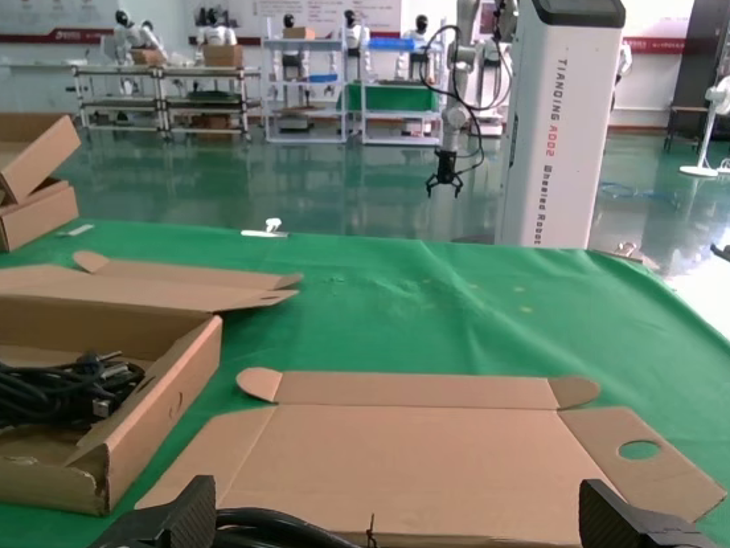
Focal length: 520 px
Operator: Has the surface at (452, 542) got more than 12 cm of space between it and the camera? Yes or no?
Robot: yes
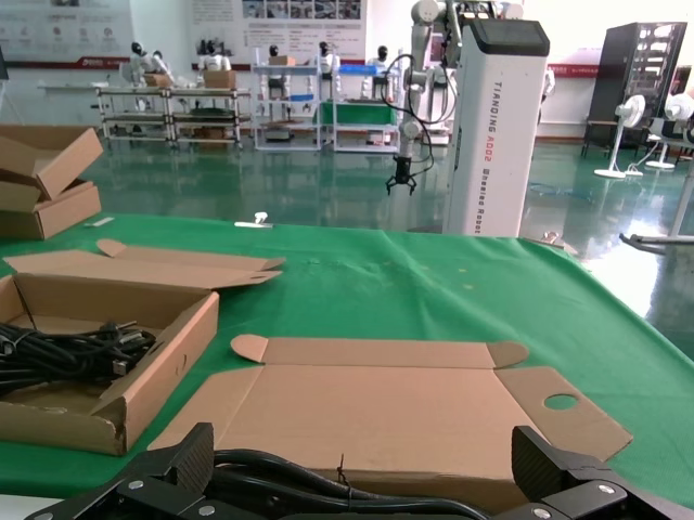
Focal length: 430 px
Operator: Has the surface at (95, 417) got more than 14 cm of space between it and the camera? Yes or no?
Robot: yes
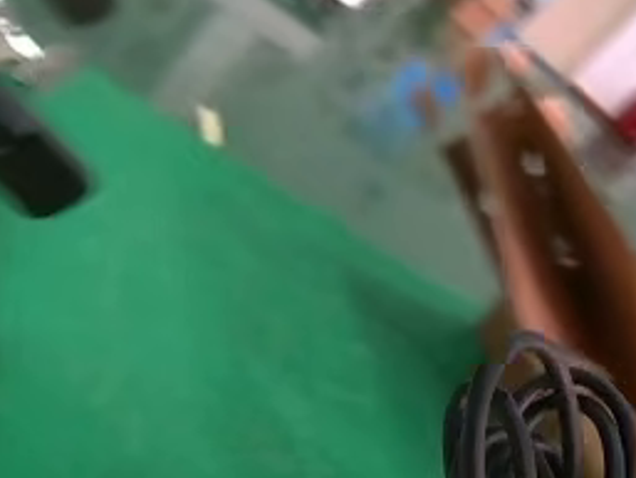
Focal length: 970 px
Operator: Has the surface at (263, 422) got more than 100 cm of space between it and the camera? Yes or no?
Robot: no
